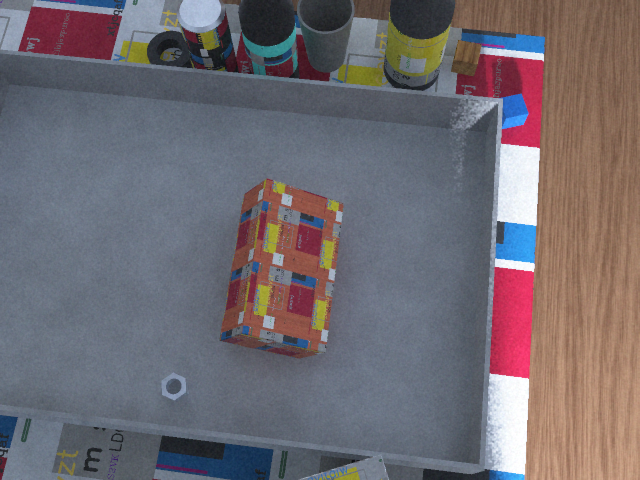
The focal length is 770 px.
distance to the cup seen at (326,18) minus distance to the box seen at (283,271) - 14.6 cm.
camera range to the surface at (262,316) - 76.3 cm.
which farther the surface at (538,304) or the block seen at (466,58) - The surface at (538,304).
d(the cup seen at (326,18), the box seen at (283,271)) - 33.7 cm.
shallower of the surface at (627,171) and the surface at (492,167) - The surface at (492,167).
